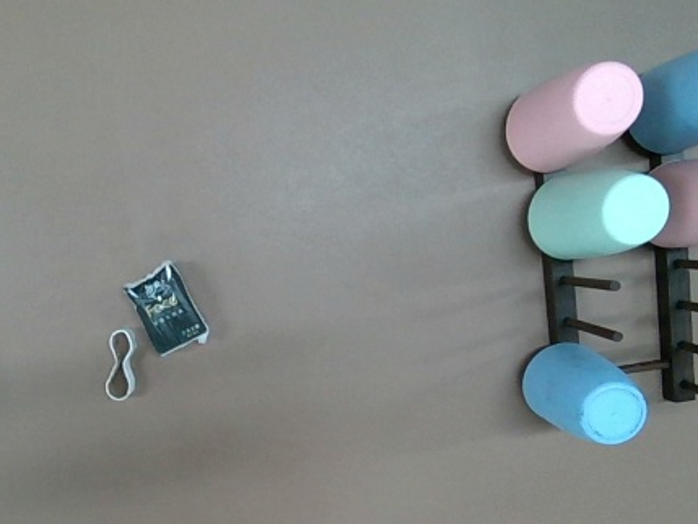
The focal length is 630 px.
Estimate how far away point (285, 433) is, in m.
0.64
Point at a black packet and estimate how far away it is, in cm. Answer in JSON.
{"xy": [168, 314], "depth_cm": 59.1}
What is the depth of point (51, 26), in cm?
57.6
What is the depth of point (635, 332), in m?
0.61
